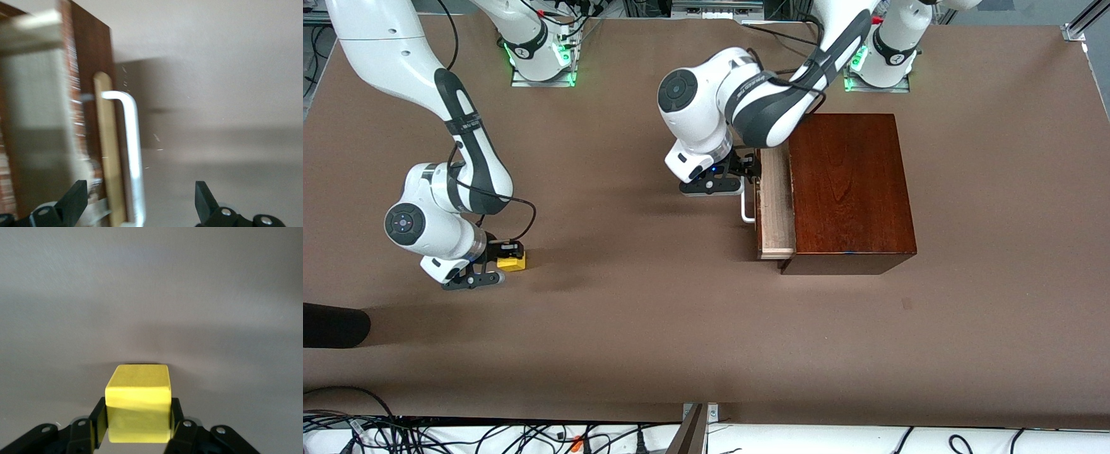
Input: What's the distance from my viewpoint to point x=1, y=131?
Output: 20.0 cm or so.
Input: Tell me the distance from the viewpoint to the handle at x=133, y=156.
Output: Its depth is about 19.8 cm.
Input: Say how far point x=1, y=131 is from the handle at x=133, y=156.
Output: About 14.8 cm.
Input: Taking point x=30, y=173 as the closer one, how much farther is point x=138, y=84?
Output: Estimated 12.8 cm.
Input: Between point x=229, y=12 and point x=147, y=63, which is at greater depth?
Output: Point x=147, y=63, I'd say.
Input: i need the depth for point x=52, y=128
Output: Roughly 21.5 cm.
